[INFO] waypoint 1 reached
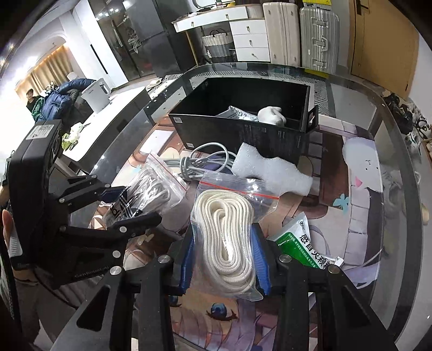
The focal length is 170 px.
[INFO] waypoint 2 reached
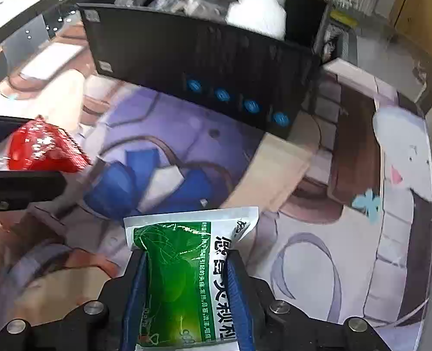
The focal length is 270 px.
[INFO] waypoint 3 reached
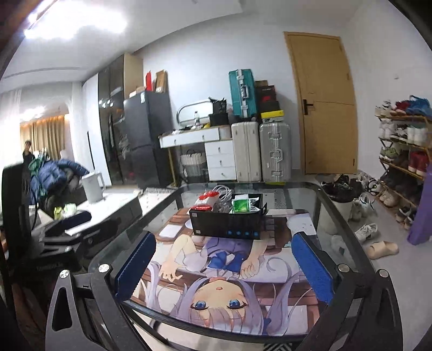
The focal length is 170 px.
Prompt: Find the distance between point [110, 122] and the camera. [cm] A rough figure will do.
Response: 219 centimetres.

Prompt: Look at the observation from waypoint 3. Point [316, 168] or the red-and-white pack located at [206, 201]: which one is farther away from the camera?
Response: Point [316, 168].

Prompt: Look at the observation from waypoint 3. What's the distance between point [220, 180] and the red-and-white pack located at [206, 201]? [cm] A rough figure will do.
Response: 167 centimetres.

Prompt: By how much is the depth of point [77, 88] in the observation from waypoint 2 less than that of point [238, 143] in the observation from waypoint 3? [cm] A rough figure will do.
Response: 161 centimetres.

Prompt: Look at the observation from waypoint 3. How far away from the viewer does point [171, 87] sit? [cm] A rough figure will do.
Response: 221 centimetres.

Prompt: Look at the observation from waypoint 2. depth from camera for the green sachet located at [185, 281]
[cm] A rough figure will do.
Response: 10 centimetres.

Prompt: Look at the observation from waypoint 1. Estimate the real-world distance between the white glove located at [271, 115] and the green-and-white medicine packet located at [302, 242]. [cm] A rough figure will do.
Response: 18 centimetres.

